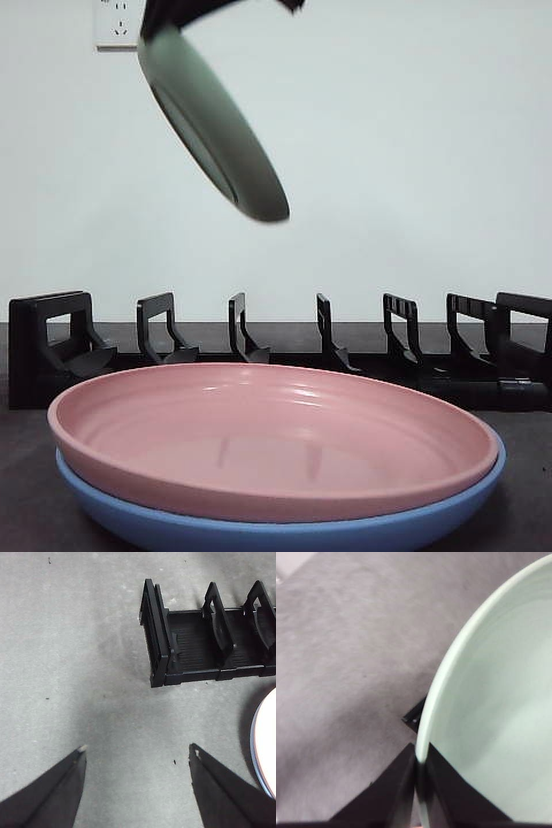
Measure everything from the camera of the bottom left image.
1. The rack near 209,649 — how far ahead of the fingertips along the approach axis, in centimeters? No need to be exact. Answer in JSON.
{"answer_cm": 28}
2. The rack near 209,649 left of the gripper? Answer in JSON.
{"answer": false}
